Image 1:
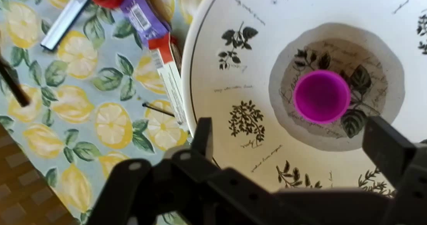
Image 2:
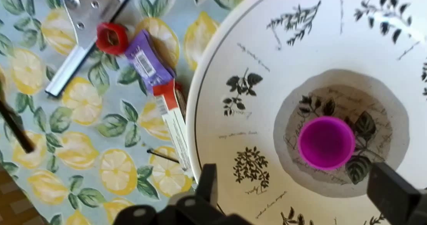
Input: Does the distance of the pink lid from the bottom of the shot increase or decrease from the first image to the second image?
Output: Decrease.
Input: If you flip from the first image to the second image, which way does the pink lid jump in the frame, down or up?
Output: Down.
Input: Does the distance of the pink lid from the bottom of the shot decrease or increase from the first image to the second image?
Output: Decrease.
